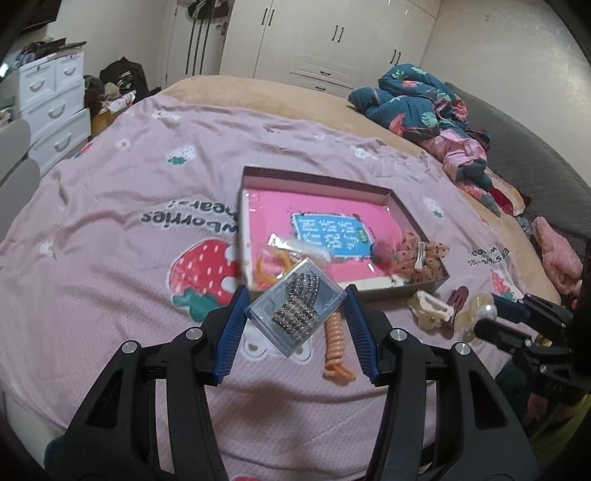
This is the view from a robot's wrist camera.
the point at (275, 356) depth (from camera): 0.193 m
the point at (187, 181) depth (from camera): 0.326 m
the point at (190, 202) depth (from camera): 0.300 m
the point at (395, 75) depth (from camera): 1.121 m
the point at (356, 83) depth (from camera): 2.251 m
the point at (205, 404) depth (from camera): 0.050 m
